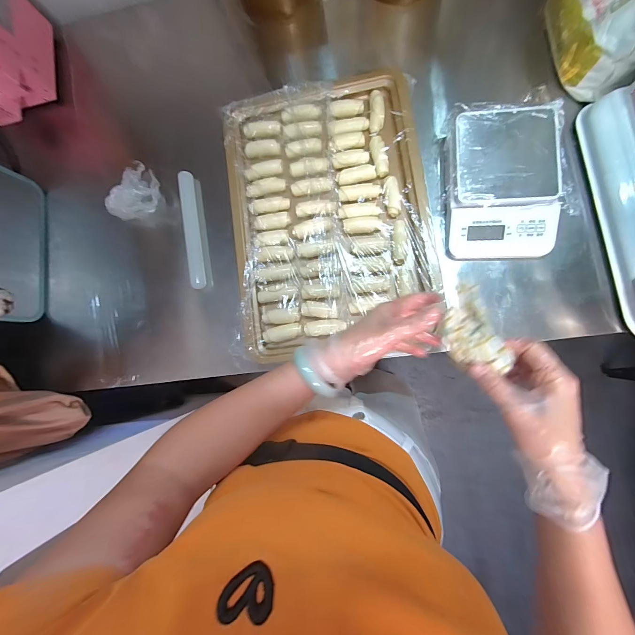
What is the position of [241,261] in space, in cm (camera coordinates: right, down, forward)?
(-13.5, -9.8, 54.9)

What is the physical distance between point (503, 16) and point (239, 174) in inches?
26.80

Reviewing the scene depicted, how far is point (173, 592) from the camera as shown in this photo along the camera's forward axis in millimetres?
151

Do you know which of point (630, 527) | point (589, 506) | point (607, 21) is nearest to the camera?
point (589, 506)

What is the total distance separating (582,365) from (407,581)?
1292mm

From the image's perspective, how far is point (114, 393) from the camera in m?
0.875

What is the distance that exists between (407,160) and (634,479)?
1.294 metres

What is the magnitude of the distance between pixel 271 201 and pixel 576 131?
0.529 metres

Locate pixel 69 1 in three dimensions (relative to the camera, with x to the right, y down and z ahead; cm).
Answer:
(-59.8, -76.3, 74.8)

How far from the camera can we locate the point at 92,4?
786 mm

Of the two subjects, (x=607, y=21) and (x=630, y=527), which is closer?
(x=607, y=21)

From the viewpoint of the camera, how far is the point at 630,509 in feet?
3.459

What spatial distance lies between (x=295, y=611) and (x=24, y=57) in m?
0.942

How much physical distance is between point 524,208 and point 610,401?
1.010 meters

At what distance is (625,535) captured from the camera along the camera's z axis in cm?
108.4

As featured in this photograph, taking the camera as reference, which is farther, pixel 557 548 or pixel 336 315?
pixel 336 315

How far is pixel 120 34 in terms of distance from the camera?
653mm

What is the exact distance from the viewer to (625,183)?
46.9 centimetres

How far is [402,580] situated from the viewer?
18.7 centimetres

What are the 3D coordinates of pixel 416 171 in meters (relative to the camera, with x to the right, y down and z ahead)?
(0.168, -0.247, 0.523)

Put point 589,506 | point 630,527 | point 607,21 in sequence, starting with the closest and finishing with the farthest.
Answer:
point 589,506, point 607,21, point 630,527

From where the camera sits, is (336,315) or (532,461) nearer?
(532,461)

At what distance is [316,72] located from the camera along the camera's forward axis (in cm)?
69.1
